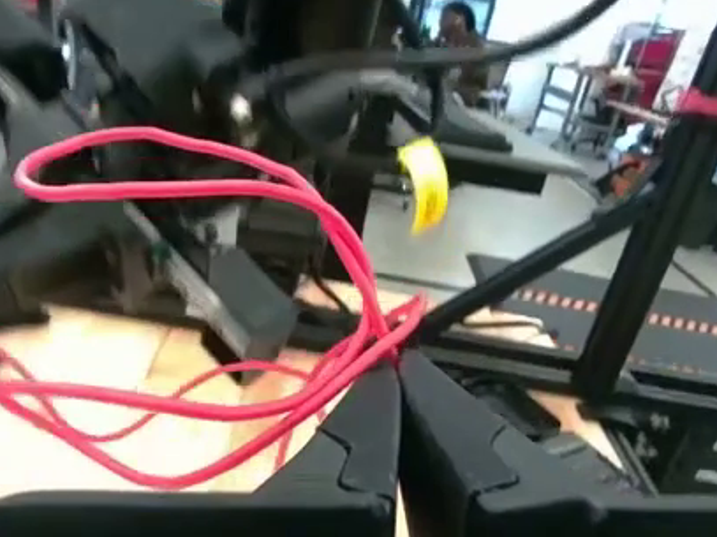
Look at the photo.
Of the spot at pixel (305,268) and the spot at pixel (430,242), the one sitting further away is the spot at pixel (430,242).
Of the spot at pixel (573,323) and the spot at pixel (171,353), the one sitting further away is the spot at pixel (573,323).
The camera sees the spot at pixel (184,80) at a depth of 0.17 m.
The spot at pixel (184,80) lies at a distance from the spot at pixel (430,242) of about 3.14 m.
Comparing how far the spot at pixel (554,444) and the spot at pixel (386,476) are from the camera, the farther is the spot at pixel (554,444).
